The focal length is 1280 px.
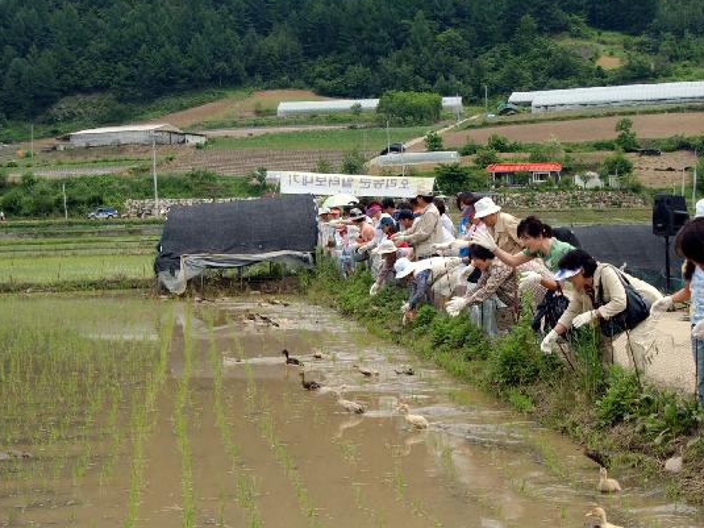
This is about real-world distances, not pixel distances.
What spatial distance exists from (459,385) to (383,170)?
45.4 m

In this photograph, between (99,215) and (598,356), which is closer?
(598,356)

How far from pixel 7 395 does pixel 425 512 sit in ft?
17.7

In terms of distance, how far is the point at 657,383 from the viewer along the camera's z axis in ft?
30.0

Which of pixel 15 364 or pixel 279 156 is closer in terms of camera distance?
pixel 15 364

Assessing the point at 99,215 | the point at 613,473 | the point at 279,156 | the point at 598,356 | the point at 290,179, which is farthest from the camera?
the point at 279,156

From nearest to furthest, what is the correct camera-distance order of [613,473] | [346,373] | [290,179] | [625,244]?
[613,473]
[346,373]
[625,244]
[290,179]

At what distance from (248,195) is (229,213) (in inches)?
1200

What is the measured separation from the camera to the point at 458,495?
7.40 meters

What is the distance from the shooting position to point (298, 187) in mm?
28359

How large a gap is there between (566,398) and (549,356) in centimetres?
59

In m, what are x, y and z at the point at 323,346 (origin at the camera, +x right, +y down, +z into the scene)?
(-0.32, 0.92, 14.15)

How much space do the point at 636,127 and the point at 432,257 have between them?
5286 centimetres

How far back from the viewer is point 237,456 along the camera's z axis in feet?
27.9

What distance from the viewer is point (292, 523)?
6.84 meters

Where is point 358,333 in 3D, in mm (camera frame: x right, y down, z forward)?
(80, 840, 15421)

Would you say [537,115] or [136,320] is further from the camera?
[537,115]

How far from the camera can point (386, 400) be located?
10.5 m

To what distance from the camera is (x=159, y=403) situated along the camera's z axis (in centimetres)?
1070

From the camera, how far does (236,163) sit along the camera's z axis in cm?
6580

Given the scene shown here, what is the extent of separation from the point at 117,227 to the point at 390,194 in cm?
1398

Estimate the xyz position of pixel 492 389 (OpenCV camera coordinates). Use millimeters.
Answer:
(1171, 1041, 10581)

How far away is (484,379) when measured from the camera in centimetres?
1084
